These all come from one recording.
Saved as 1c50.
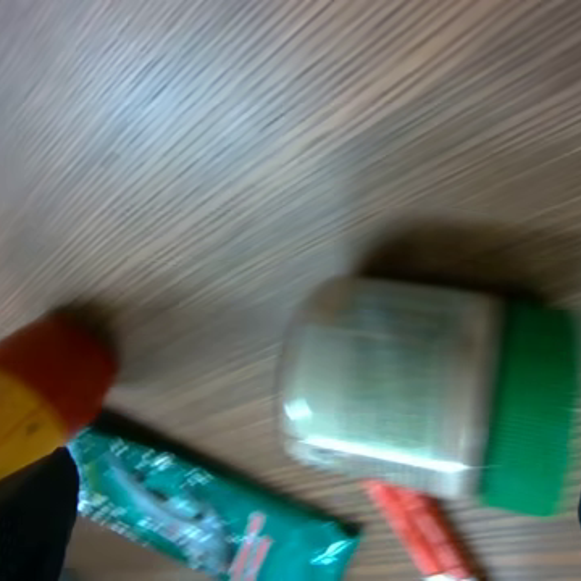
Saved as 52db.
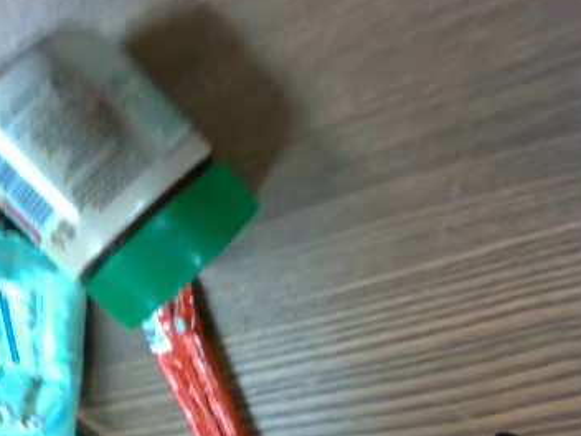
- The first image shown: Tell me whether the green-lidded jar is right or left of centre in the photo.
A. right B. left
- A
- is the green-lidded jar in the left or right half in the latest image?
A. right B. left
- B
